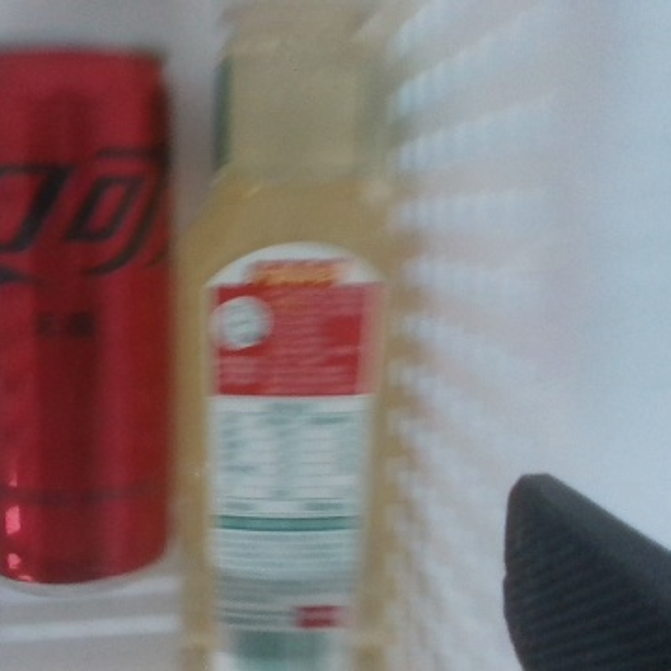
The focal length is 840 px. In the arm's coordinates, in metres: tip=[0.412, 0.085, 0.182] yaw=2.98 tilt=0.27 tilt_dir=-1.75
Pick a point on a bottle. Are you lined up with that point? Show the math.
Bottle: at (284, 250)
Spot straight below the gripper: (245, 428)
Offset right in the image ≈ 0.010 m
Offset up in the image ≈ 0.043 m
Image right, in the arm's axes = (cos(yaw), sin(yaw)) = (cos(2.98), sin(2.98)) = (-0.987, 0.161)
Image up, in the arm's axes = (-sin(yaw), cos(yaw)) = (-0.161, -0.987)
Move = offset right × image right + offset up × image up = 0.010 × (-0.987, 0.161) + 0.043 × (-0.161, -0.987) = (-0.017, -0.041) m
New position = tip + move = (0.412, 0.085) + (-0.017, -0.041) = (0.395, 0.044) m
Length of the move = √((-0.017)² + (-0.041)²) = 0.044 m
Lined up (within 0.02 m)? 0.044 ≥ 0.02, so no
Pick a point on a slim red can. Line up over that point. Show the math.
Slim red can: at (68, 123)
Spot straight below the gripper: (245, 428)
Offset right in the image ≈ -0.041 m
Offset up in the image ≈ 0.074 m
Image right, in the arm's axes = (cos(yaw), sin(yaw)) = (cos(2.98), sin(2.98)) = (-0.987, 0.161)
Image up, in the arm's axes = (-sin(yaw), cos(yaw)) = (-0.161, -0.987)
Move = offset right × image right + offset up × image up = -0.041 × (-0.987, 0.161) + 0.074 × (-0.161, -0.987) = (0.029, -0.080) m
New position = tip + move = (0.412, 0.085) + (0.029, -0.080) = (0.441, 0.005) m
Length of the move = √(0.029² + (-0.080)²) = 0.085 m
Lined up already (within 0.02 m)? 0.085 ≥ 0.02, so no
